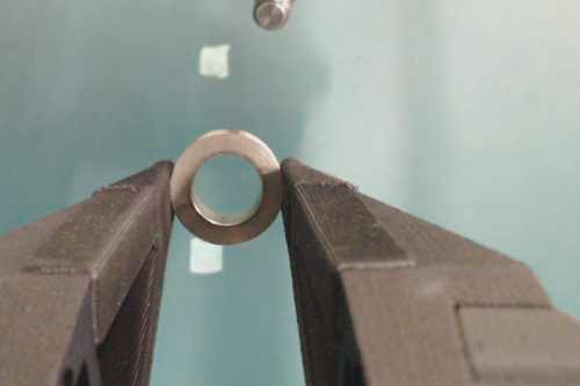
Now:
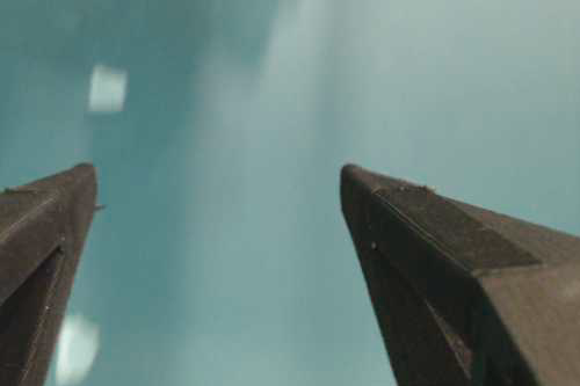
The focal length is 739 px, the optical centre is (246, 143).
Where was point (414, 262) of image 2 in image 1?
on the gripper
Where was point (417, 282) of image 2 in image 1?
on the gripper
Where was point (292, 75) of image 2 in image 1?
hidden
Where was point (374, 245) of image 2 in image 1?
on the gripper
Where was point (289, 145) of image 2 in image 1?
hidden
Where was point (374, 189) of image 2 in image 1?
on the gripper
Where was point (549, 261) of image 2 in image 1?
on the gripper
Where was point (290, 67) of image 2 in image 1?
hidden
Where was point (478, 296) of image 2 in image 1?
on the gripper
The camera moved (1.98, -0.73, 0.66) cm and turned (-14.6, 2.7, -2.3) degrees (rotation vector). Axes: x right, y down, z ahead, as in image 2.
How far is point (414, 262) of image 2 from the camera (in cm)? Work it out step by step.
Match in image 1: it moves with the camera, so can't triangulate
Depth by eye ≈ 12.3 cm
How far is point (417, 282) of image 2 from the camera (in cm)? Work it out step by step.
Match in image 1: it moves with the camera, so can't triangulate
Depth by eye ≈ 12.4 cm
